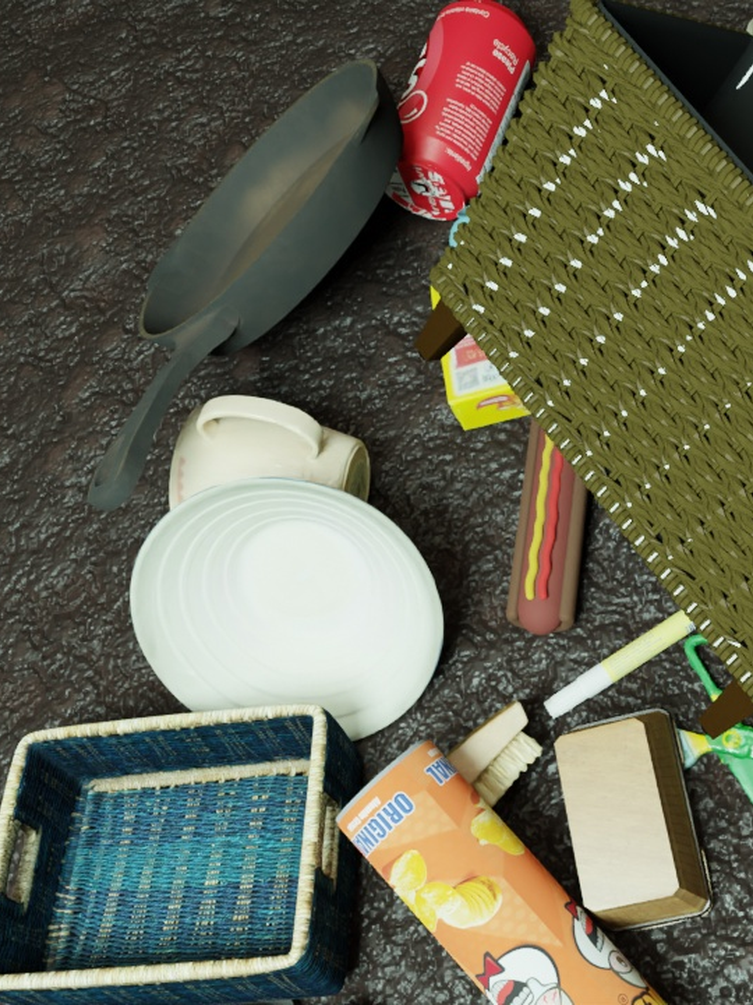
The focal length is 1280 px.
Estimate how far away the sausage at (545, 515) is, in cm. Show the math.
Edge pixels: (558, 448), (533, 634)
Physical size across the view ≈ 11.3 cm
Apparent size = √((558 - 533)² + (634 - 448)²) = 188 px
Depth = focal length × physical size / apparent size = 1280 × 11.3 / 188 = 76.9 cm
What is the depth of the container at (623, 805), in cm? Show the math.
Edge pixels: (611, 718), (653, 926)
Physical size across the view ≈ 11.1 cm
Apparent size = √((653 - 611)² + (926 - 718)²) = 212 px
Depth = focal length × physical size / apparent size = 1280 × 11.1 / 212 = 67.0 cm
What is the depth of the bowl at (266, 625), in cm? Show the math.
Edge pixels: (131, 611), (443, 613)
Physical size across the view ≈ 18.2 cm
Apparent size = √((443 - 131)² + (613 - 611)²) = 312 px
Depth = focal length × physical size / apparent size = 1280 × 18.2 / 312 = 74.7 cm
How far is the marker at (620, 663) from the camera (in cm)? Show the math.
Edge pixels: (547, 711), (688, 619)
Physical size across the view ≈ 9.7 cm
Apparent size = √((688 - 547)² + (711 - 619)²) = 168 px
Depth = focal length × physical size / apparent size = 1280 × 9.7 / 168 = 73.9 cm
